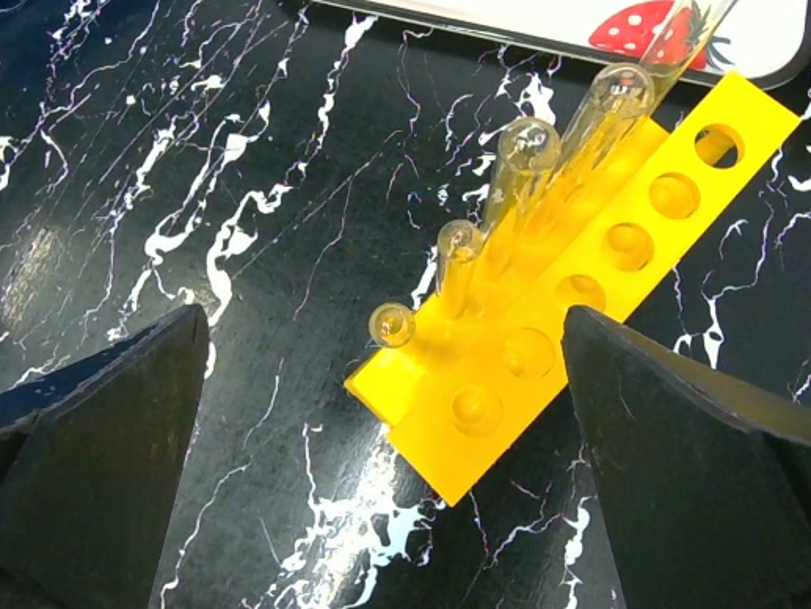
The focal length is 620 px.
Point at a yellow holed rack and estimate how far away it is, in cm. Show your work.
Position in the image: (469, 372)
Endpoints: (389, 438), (728, 75)
Span in the image = sqrt((728 - 389)**2 + (438 - 75)**2) = 497 px
Real span ~ 22.0 cm
Depth = focal length * real span / span in the image = 620 * 22.0 / 497 = 27.4 cm
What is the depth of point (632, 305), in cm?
25.7
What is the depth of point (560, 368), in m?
0.254
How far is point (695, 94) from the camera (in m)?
0.374
